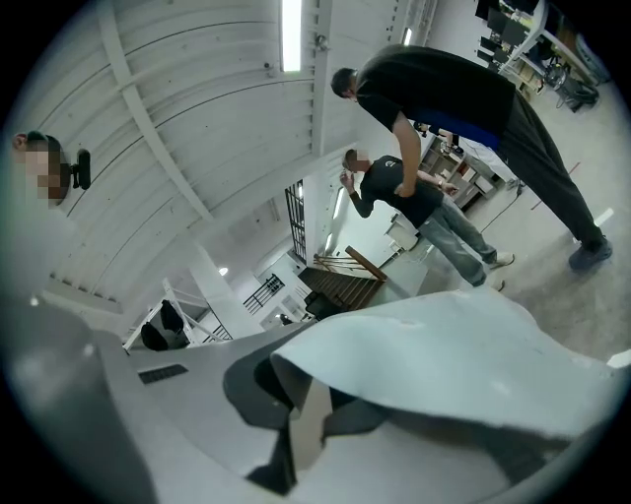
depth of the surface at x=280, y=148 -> Approx. 6.3 ft
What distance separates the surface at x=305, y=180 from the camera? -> Approx. 10.5 ft
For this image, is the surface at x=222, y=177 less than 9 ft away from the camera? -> Yes
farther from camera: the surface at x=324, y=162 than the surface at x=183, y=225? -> Yes
